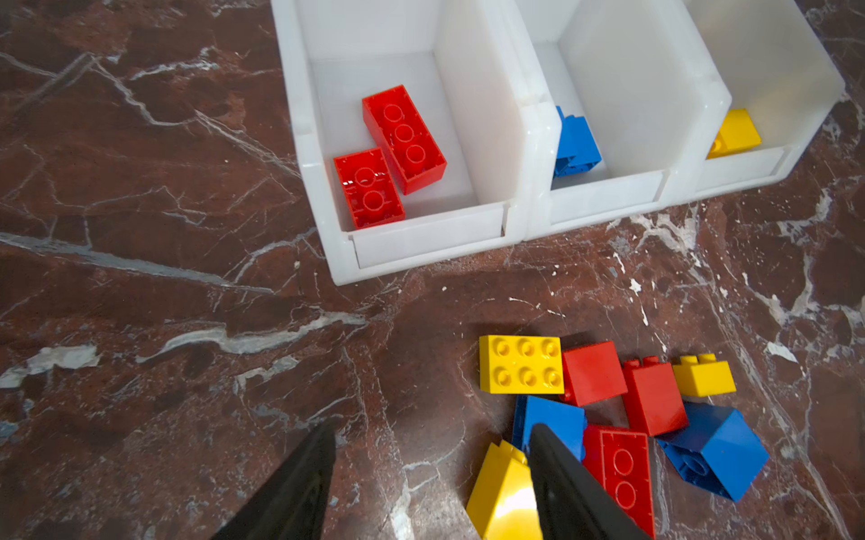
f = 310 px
**Question:** From the camera's view, if the gripper moved a little rightward, would the space between it and the yellow lego at (521, 361) get larger or smaller?
Options: smaller | larger
**Answer:** smaller

**Question:** If the camera rolled a full turn around its lens axis, which side of the image would the blue brick at (716, 452) be on, right or left?
Options: right | left
**Answer:** right

**Question:** If the camera turned away from the blue brick at (716, 452) by mistake, from which edge of the view would the blue brick at (716, 452) leave, left or right?
Options: left | right
**Answer:** right

**Question:** If pixels are streamed from the bottom row upward, does the yellow lego at (521, 361) arrive before the blue brick at (716, 452)?
Options: yes | no
**Answer:** no

